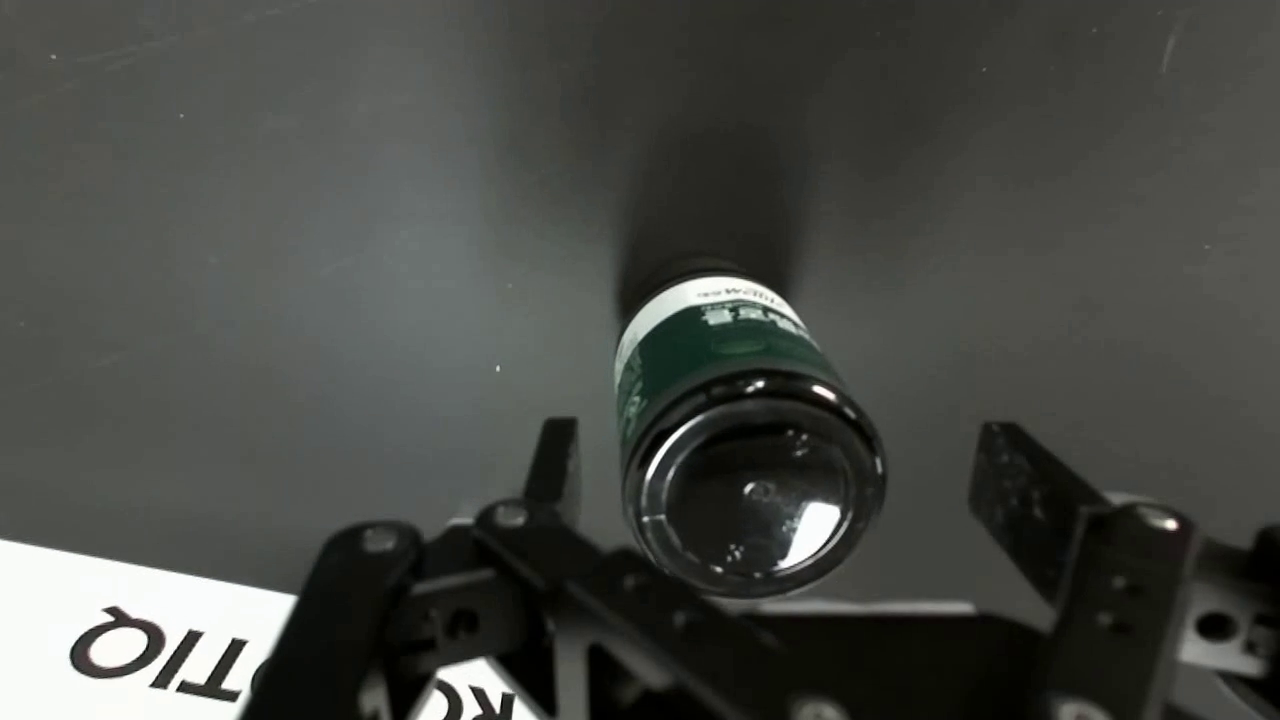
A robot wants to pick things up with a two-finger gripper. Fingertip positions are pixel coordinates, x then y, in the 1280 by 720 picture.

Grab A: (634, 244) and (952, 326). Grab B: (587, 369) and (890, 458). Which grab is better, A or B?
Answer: B

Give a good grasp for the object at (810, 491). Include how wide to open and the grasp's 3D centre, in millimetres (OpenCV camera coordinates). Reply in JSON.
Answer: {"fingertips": [[585, 487], [886, 373]], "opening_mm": 86, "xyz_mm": [24, 18, 197]}

